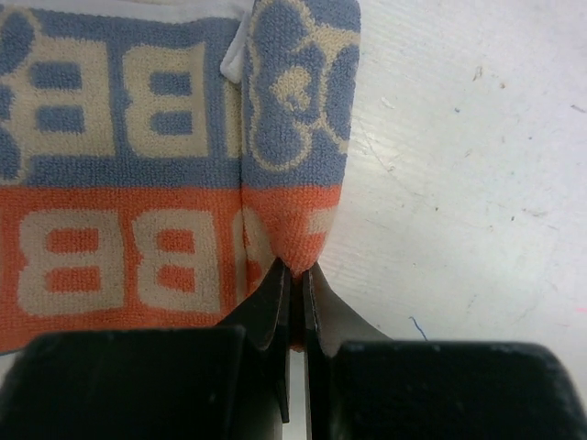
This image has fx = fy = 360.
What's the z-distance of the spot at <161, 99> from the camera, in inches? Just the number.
5.7
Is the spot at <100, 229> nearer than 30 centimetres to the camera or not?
yes
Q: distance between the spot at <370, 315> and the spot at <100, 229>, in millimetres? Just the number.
132
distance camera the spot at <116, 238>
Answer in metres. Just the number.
0.150
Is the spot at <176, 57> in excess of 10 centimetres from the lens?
yes
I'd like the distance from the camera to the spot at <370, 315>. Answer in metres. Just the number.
0.185
